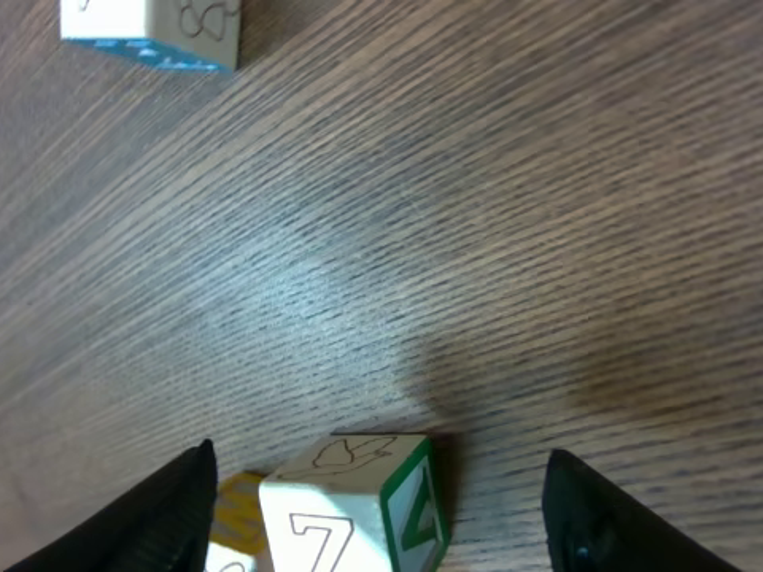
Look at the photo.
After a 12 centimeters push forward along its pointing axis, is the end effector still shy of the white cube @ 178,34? no
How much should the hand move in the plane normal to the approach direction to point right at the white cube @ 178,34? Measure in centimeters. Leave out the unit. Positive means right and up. -4.6, 7.5
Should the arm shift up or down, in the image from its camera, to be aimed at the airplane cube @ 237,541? down
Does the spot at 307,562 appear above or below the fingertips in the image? below
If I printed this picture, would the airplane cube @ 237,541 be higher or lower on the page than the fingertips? lower
